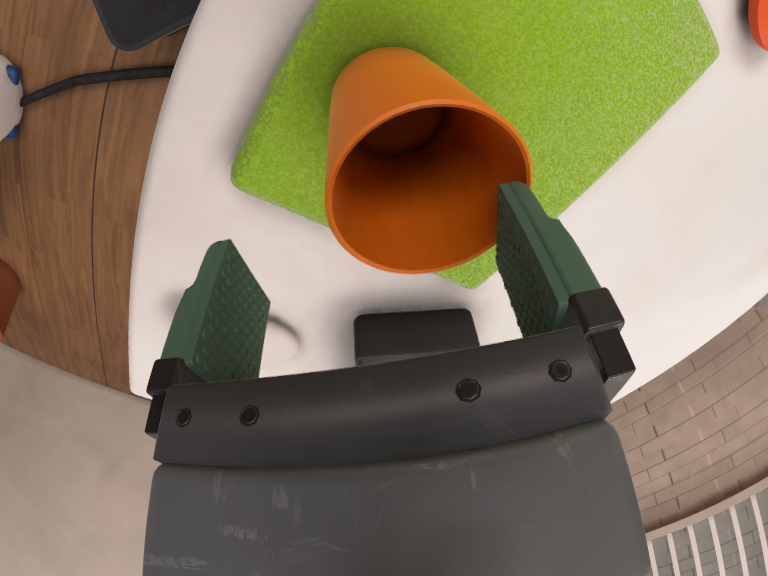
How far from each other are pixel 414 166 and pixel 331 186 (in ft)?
0.291

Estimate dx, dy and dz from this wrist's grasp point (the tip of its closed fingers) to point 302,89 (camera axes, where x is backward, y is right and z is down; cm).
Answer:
(-3.3, -3.7, -8.9)

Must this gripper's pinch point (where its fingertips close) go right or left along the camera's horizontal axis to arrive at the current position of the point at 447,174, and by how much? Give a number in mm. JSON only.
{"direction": "right", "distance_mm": 36}

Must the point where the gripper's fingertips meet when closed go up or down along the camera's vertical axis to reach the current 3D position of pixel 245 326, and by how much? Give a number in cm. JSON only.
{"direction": "down", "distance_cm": 2.8}

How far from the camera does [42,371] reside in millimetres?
1769

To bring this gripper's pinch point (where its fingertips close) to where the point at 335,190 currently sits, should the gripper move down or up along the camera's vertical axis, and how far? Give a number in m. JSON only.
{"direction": "up", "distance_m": 0.021}

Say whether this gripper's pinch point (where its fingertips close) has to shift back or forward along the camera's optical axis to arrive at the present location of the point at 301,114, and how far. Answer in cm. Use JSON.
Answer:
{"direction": "forward", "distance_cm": 4.4}

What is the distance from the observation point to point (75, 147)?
82.5 cm

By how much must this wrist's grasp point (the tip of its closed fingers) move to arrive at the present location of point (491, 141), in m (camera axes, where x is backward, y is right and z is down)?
(0.001, 0.048, -0.043)

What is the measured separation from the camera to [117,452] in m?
1.866

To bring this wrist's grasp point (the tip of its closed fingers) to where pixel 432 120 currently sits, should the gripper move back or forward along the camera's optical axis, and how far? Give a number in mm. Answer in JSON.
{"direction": "forward", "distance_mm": 44}

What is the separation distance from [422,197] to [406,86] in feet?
0.231

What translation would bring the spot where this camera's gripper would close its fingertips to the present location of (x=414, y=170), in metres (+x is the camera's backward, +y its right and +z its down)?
(-0.046, 0.021, -0.046)

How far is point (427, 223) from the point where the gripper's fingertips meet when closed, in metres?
0.036

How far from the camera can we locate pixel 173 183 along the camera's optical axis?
0.220 m

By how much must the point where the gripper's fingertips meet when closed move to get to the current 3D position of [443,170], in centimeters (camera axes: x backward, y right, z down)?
(-3.6, 3.4, -4.3)

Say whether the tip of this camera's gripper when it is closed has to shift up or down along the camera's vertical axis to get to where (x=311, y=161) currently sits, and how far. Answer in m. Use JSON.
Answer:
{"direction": "up", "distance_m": 0.059}

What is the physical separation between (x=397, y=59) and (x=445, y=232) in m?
0.075

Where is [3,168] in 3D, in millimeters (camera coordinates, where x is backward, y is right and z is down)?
(-773, -1494, -469)

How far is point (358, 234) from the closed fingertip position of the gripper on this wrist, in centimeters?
0.8
